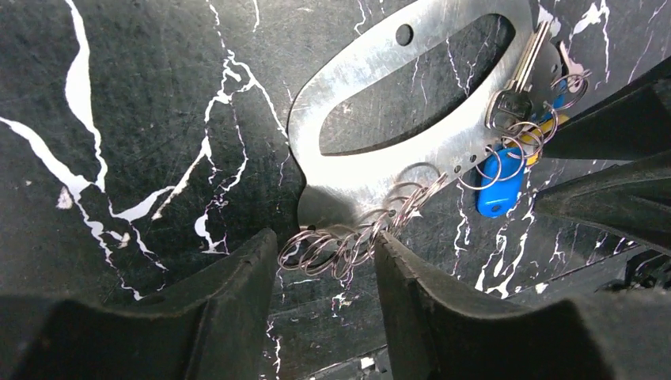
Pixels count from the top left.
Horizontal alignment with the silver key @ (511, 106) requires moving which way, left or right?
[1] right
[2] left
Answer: 1
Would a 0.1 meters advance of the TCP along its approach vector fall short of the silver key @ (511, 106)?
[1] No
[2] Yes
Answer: 1
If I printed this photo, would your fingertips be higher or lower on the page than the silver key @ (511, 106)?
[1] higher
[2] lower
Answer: 2
